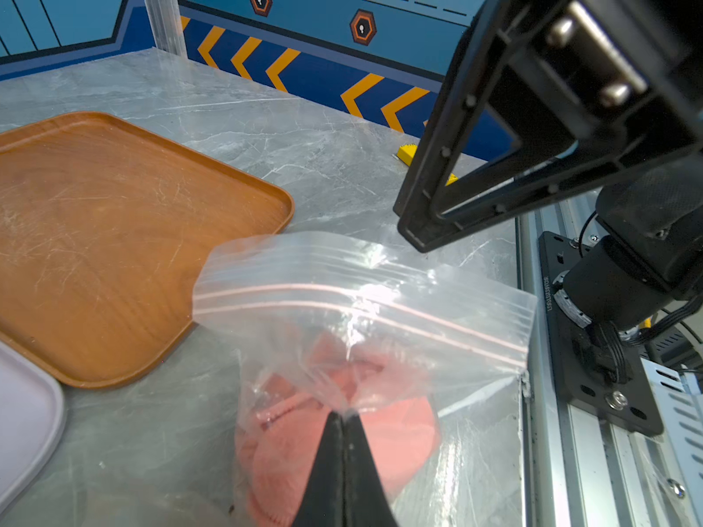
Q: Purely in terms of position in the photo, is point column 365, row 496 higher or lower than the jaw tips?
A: lower
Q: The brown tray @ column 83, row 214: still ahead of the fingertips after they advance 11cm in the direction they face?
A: yep
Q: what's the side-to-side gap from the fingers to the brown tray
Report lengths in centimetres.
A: 23.3cm left
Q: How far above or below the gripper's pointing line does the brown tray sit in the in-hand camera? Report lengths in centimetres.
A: 0.2cm up
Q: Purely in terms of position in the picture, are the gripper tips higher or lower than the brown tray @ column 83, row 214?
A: lower
